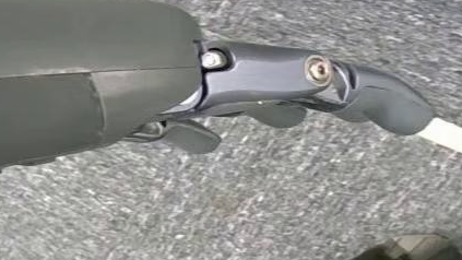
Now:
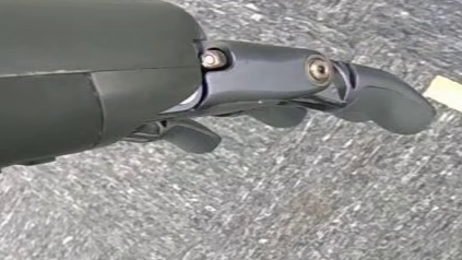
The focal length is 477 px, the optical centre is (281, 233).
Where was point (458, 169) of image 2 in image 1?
[345, 156]
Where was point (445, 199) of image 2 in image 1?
[337, 184]
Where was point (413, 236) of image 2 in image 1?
[314, 221]
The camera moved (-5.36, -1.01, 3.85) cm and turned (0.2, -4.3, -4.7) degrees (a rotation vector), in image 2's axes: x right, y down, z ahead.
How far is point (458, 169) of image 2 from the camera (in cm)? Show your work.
Same point in image 1: (345, 156)
Lens distortion: small
Corrected for the turn = (345, 156) rotated by (-0.2, 4.3, 4.7) degrees = (388, 164)
Disparity in x = 388 − 458 = -70 px
Pixels from centre = 388 − 281 = 107 px
Depth = (focal length × move right − pixels from centre × move ahead) / disparity = (477 × (-5.36) − 107 × 3.85) / (-70) = (-2556.72 − 411.95) / (-70) = -2968.67 / (-70) = 42.4 cm
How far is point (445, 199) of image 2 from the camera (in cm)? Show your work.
Same point in image 1: (337, 184)
Lens distortion: small
Corrected for the turn = (337, 184) rotated by (-0.2, 4.3, 4.7) degrees = (377, 191)
Disparity in x = 377 − 445 = -68 px
Pixels from centre = 377 − 281 = 96 px
Depth = (focal length × move right − pixels from centre × move ahead) / disparity = (477 × (-5.36) − 96 × 3.85) / (-68) = (-2556.72 − 369.6) / (-68) = -2926.32 / (-68) = 43.0 cm
